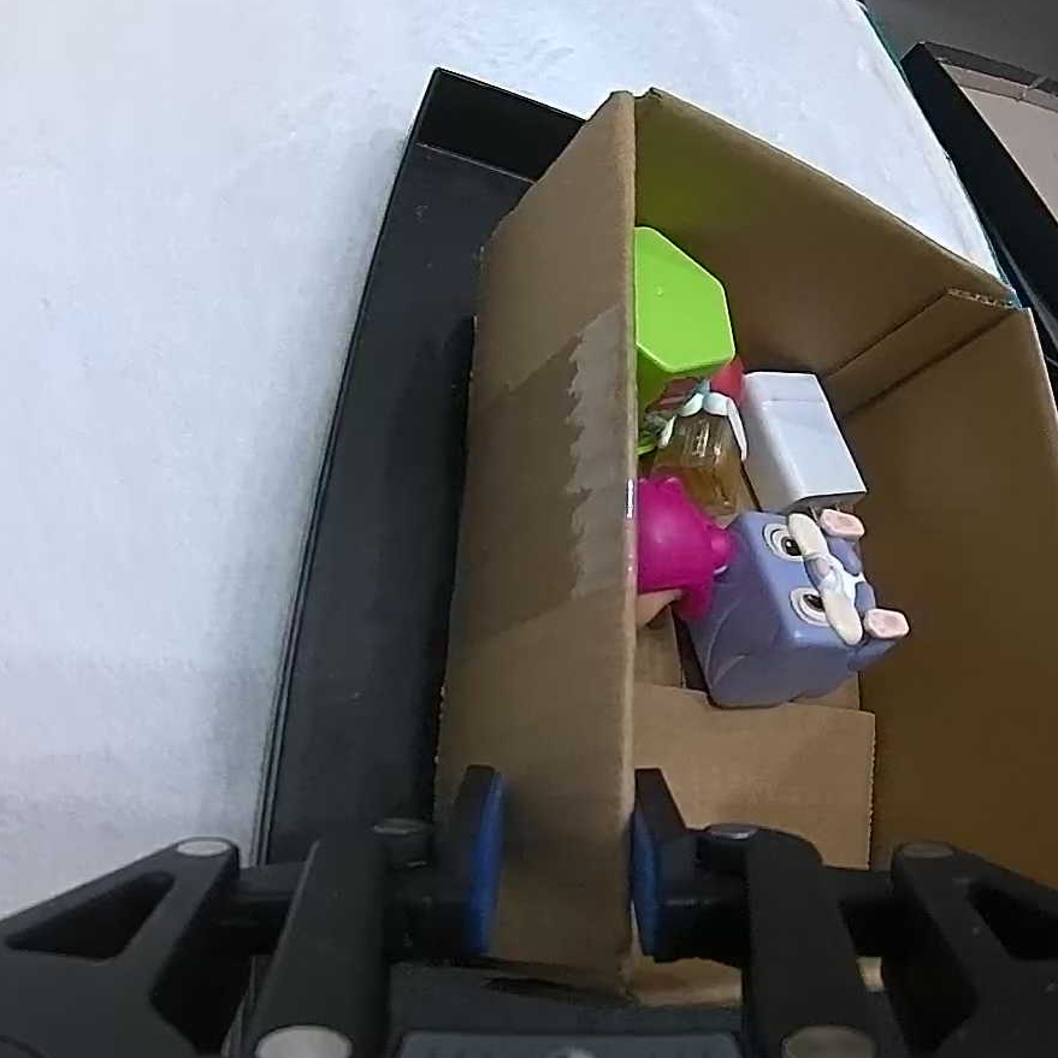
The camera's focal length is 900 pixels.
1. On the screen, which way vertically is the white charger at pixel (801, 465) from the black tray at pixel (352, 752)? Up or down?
up
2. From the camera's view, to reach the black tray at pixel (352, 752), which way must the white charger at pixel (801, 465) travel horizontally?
left
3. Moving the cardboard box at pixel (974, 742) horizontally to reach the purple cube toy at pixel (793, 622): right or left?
left
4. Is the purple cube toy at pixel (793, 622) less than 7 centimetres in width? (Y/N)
Y
